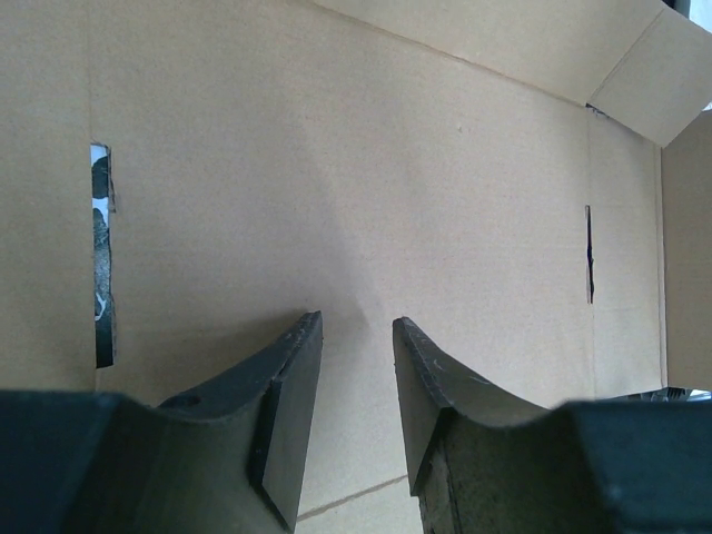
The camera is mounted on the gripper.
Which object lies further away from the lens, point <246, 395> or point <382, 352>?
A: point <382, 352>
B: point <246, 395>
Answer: A
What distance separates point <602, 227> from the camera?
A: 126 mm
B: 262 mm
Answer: B
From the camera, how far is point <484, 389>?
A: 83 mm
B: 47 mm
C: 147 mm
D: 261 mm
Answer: A
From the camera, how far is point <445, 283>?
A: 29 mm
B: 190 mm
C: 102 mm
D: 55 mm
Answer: B
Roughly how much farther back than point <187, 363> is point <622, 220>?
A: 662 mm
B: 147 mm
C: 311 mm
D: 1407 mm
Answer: B
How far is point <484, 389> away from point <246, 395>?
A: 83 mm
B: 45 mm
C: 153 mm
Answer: B
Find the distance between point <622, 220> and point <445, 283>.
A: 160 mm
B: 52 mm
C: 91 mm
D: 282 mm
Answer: A
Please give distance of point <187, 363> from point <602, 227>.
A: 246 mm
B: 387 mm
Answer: A
